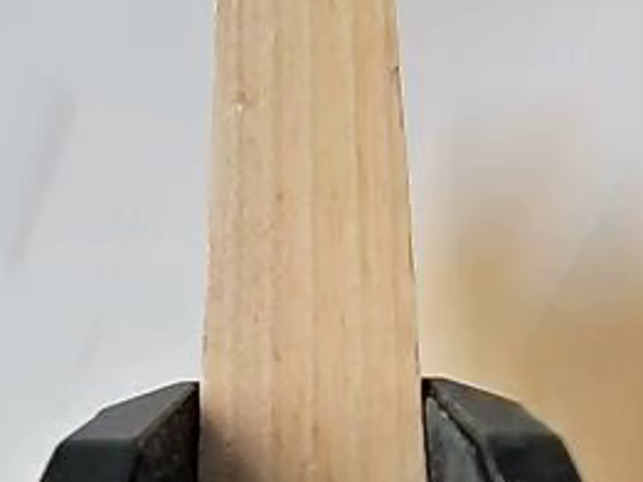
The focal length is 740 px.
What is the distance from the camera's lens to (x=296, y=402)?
90 millimetres

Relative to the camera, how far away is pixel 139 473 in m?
0.067

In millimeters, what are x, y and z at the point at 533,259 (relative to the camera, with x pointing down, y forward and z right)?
(6, 219, 61)

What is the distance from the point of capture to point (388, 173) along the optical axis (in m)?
0.108

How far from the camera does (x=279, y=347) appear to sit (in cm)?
9.4

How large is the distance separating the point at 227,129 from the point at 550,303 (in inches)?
5.06

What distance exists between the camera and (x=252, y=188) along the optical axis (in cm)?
10.7

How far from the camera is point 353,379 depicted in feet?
0.301

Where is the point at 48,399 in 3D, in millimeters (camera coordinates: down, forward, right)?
(34, 154, -58)

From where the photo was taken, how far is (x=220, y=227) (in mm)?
103

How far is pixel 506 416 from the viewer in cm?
7.8

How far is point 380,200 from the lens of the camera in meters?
0.106

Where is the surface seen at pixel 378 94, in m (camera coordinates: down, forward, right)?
(-0.021, 0.115, 0.008)
